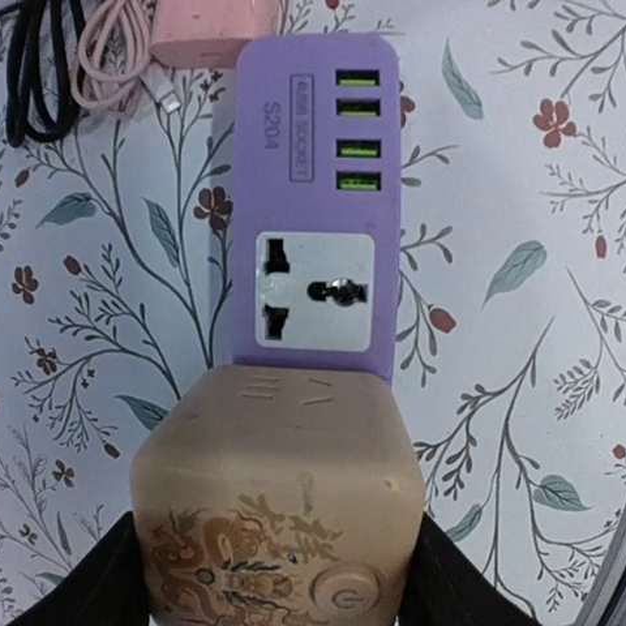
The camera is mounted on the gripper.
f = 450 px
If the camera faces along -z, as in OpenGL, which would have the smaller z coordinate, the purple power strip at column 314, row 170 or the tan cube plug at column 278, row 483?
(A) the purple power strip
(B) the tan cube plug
A
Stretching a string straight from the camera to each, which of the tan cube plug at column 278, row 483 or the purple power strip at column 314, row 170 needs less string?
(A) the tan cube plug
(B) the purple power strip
A
